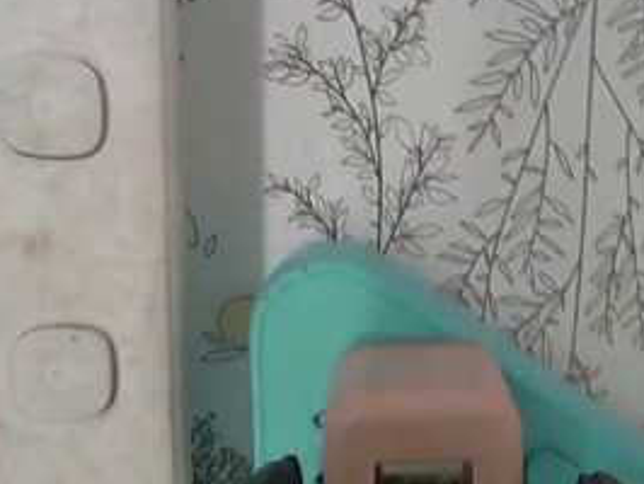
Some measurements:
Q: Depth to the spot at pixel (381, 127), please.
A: 19.4 cm
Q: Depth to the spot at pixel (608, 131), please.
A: 20.0 cm
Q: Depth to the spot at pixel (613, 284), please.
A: 20.3 cm
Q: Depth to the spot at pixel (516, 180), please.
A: 19.8 cm
